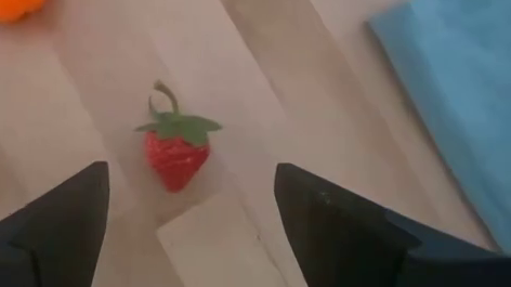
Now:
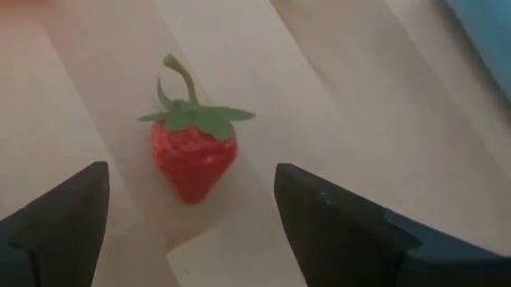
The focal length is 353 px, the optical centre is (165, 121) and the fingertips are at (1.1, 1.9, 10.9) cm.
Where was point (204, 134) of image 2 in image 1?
[185, 142]
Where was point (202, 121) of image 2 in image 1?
[184, 131]
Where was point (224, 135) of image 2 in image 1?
[200, 144]
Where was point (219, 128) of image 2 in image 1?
[196, 137]
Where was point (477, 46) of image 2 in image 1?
[395, 67]
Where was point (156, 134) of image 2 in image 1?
[148, 141]
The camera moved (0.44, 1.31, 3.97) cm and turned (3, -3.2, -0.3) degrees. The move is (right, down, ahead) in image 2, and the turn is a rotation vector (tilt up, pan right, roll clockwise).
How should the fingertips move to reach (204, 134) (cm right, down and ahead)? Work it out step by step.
Match in image 1: (185, 142)
Lens distortion: small
With the camera's turn undone = (185, 142) rotated by (-3, 3.2, 0.3) degrees = (205, 161)
Parallax in y = 161 - 134 = 27 px
Pixels from centre = 161 - 121 = 40 px
Depth = (focal length · move down - pixels from centre · move ahead) / parallax = (353 · 1.31 - 40 · 3.97) / 27 = (462.43 - 158.8) / 27 = 303.63 / 27 = 11.2 cm
Right of the camera = (x - centre x) · depth / focal length = (204 - 165) · 11.2 / 353 = 1.2 cm
Down from the camera = (y - centre y) · depth / focal length = (134 - 121) · 11.2 / 353 = 0.4 cm
Offset = (right, down, depth) - fingertips = (1.2, 0.4, 11.2) - (1.1, 1.9, 10.9) = (0.1, -1.5, 0.3) cm
Would closing now pinch that exact spot? maybe
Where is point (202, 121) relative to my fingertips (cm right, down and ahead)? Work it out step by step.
Match in image 1: (184, 131)
Lens distortion: small
With the camera's turn undone = (184, 131) rotated by (-3, 3.2, 0.3) degrees = (204, 150)
Parallax in y = 150 - 121 = 29 px
Pixels from centre = 150 - 121 = 29 px
Depth = (focal length · move down - pixels from centre · move ahead) / parallax = (353 · 1.31 - 29 · 3.97) / 29 = (462.43 - 115.13) / 29 = 347.3 / 29 = 12.0 cm
Right of the camera = (x - centre x) · depth / focal length = (202 - 165) · 12.0 / 353 = 1.3 cm
Down from the camera = (y - centre y) · depth / focal length = (121 - 121) · 12.0 / 353 = 0.0 cm
Offset = (right, down, depth) - fingertips = (1.3, 0.0, 12.0) - (1.1, 1.9, 10.9) = (0.2, -1.9, 1.1) cm
Would closing now pinch that exact spot? no
